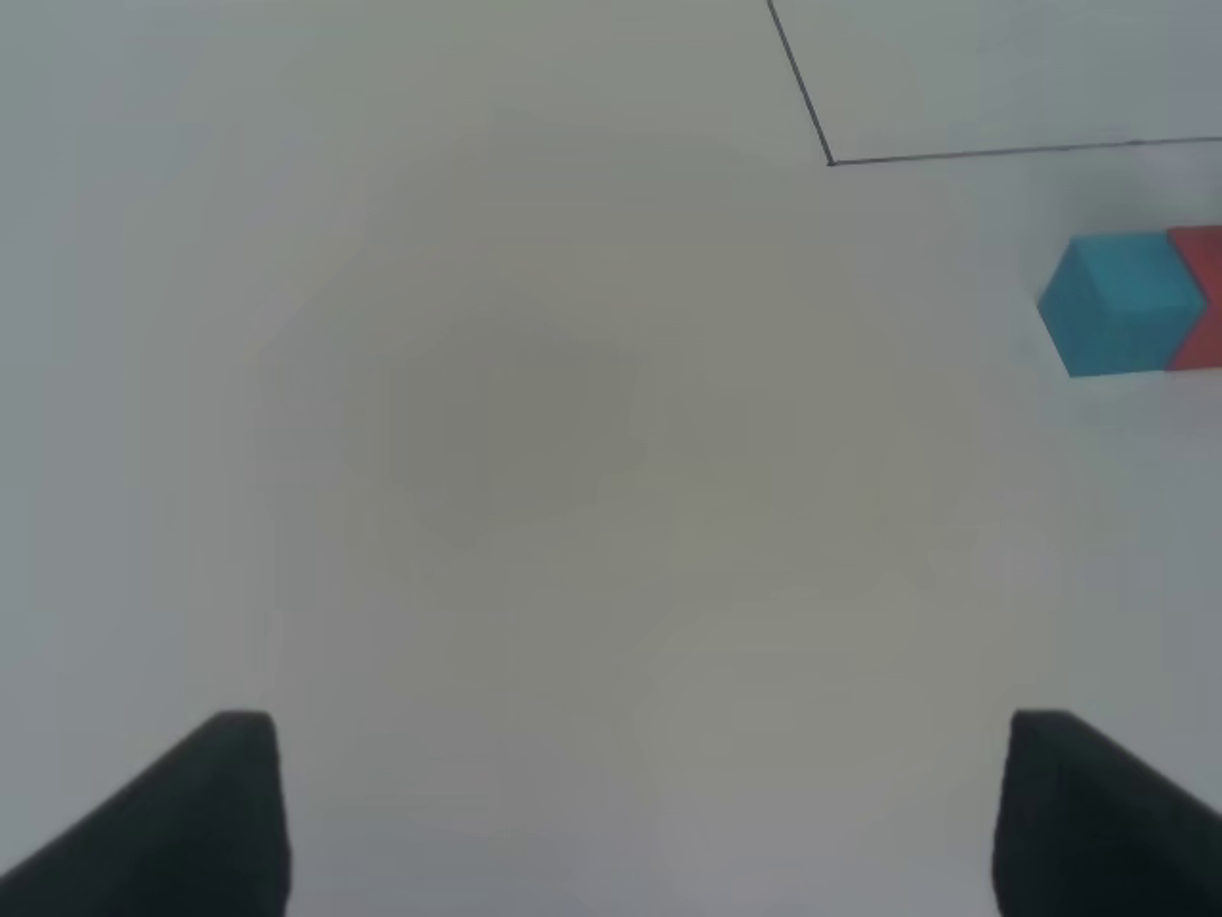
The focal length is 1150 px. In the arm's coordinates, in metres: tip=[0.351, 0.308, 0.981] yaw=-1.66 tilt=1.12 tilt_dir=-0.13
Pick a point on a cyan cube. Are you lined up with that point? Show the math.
Cyan cube: pixel (1119, 302)
Spot straight below the gripper: below the image
Offset right in the image ≈ 0.198 m
Offset up in the image ≈ 0.272 m
Image right, in the arm's axes = (cos(yaw), sin(yaw)) = (cos(-1.66), sin(-1.66)) = (-0.089, -0.996)
Image up, in the arm's axes = (-sin(yaw), cos(yaw)) = (0.996, -0.089)
Move = offset right · image right + offset up · image up = 0.198 · (-0.089, -0.996) + 0.272 · (0.996, -0.089) = (0.253, -0.221) m
Goal = tip + move = (0.351, 0.308) + (0.253, -0.221) = (0.604, 0.087) m
Distance to move = √(0.253² + (-0.221)²) = 0.336 m
Lined up (within 0.02 m)? 0.336 ≥ 0.02, so no
